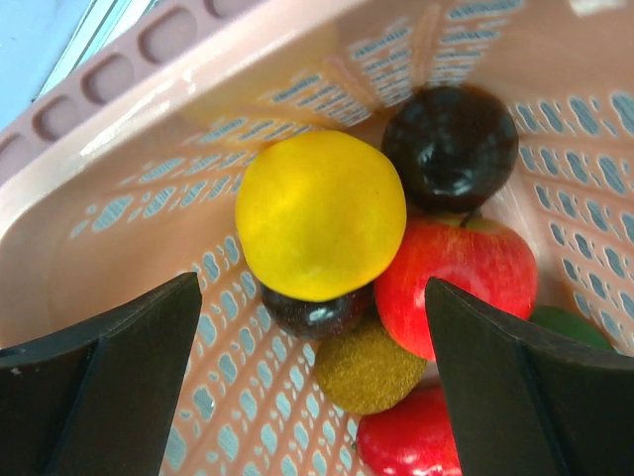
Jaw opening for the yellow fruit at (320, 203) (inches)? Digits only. 2.7
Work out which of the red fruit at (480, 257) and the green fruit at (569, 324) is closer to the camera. red fruit
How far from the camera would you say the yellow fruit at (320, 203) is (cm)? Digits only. 13.9
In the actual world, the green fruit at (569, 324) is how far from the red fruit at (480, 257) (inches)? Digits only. 2.8
